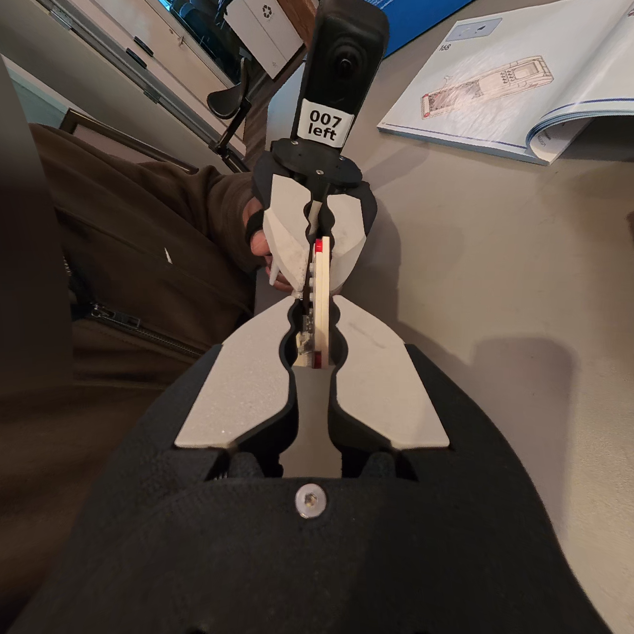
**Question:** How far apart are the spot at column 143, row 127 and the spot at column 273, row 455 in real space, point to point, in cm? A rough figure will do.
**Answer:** Somewhere around 345 cm.

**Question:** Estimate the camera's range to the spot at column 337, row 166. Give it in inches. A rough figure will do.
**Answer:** It's roughly 8 in from the lens.

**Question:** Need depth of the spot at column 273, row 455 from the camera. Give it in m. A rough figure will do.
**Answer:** Around 0.07 m.

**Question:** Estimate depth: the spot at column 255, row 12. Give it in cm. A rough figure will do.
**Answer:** Maybe 266 cm.

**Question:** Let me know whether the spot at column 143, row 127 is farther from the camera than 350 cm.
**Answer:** No

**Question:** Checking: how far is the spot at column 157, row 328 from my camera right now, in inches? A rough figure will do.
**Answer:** Depth: 11 in.

